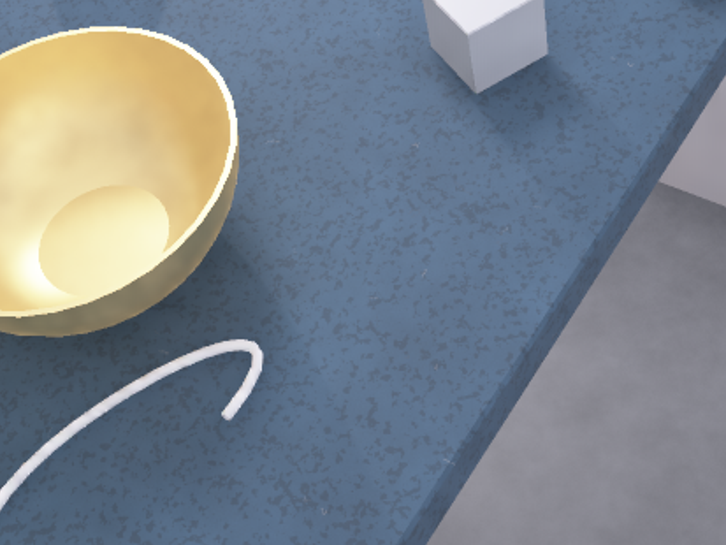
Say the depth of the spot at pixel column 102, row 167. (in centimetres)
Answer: 67.5
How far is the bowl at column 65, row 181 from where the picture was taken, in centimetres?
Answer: 67.4
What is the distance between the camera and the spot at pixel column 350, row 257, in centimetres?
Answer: 62.2
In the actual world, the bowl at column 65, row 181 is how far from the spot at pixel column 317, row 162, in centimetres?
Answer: 13.8
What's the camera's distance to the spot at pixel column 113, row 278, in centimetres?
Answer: 63.5
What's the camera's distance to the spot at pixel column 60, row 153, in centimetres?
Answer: 67.5
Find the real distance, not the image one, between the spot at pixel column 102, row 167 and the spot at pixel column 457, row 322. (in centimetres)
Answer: 21.9
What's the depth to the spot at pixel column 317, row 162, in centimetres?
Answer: 66.1
